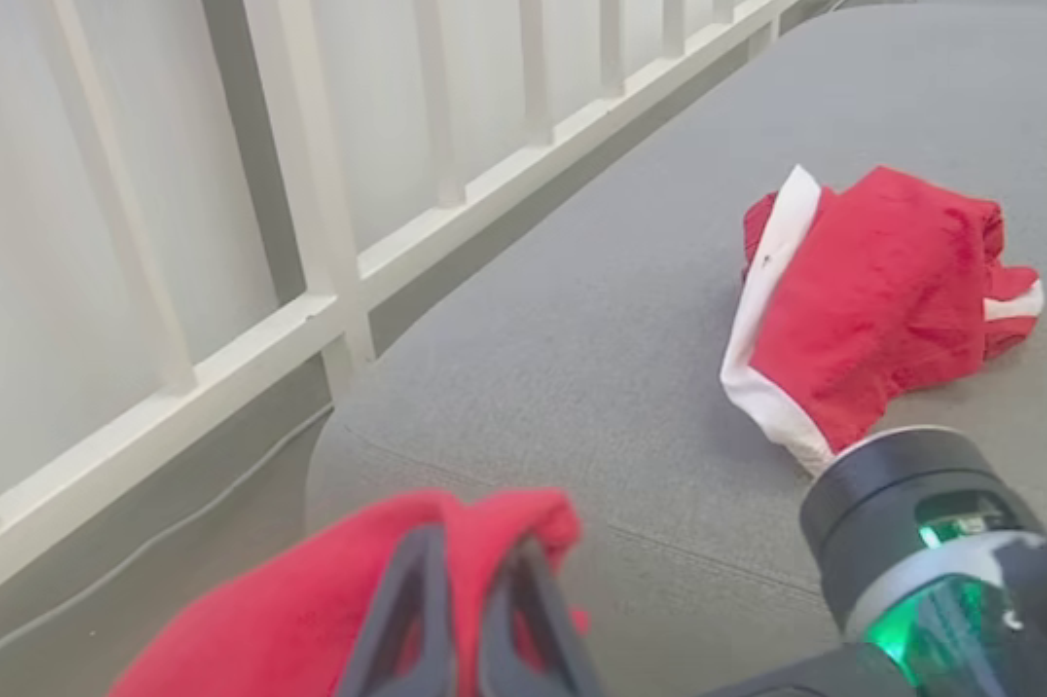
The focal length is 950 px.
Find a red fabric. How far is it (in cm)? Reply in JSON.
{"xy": [876, 330], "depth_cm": 51.4}
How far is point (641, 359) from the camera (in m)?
0.617
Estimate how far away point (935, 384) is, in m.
0.553
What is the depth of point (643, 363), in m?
0.614
